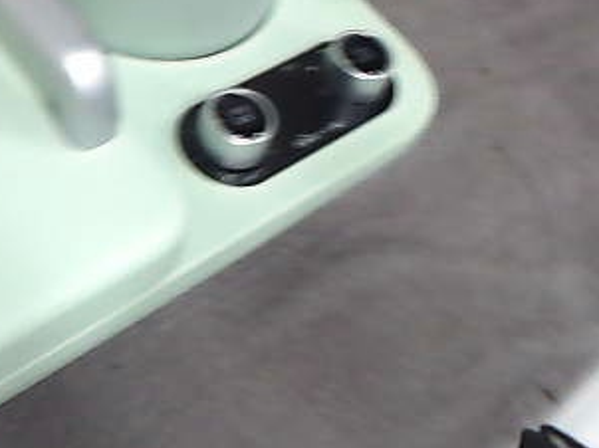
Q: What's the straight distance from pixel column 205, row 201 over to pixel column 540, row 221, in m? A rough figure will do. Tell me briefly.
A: About 0.23 metres, straight-line.
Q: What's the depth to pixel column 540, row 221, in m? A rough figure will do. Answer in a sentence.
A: I'd estimate 0.53 metres.
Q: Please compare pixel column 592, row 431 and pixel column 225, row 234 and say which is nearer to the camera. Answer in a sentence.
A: The nearer one is pixel column 225, row 234.
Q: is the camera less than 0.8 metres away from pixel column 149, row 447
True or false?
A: true
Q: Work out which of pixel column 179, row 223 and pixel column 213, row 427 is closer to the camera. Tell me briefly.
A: Pixel column 179, row 223, I think.
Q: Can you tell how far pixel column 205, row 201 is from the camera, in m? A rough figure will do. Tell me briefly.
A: Approximately 0.39 metres.
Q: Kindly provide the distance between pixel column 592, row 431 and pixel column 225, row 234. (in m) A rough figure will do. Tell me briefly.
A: Somewhere around 0.22 metres.
